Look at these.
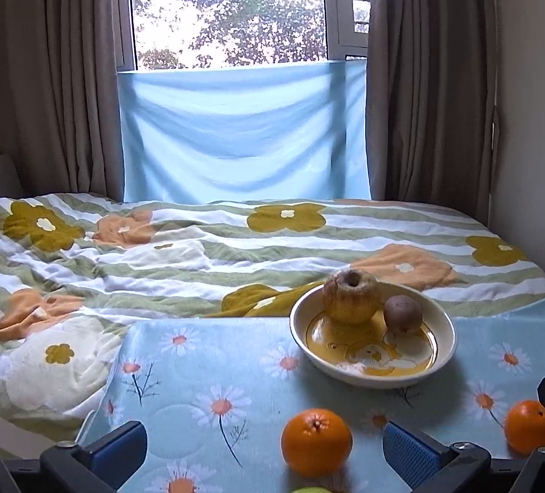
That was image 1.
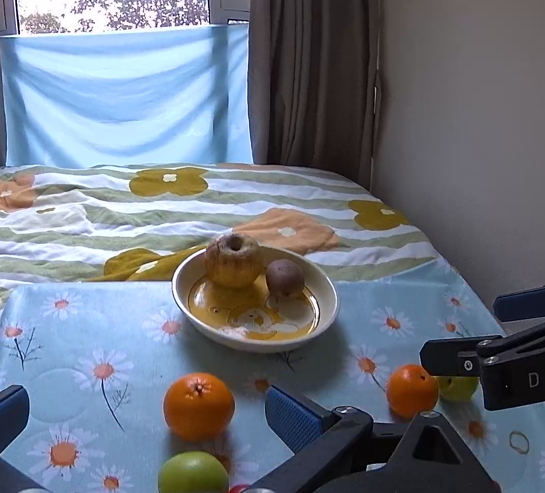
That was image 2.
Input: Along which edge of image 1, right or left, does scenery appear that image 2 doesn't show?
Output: left
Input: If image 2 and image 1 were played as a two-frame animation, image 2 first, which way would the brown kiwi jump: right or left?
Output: right
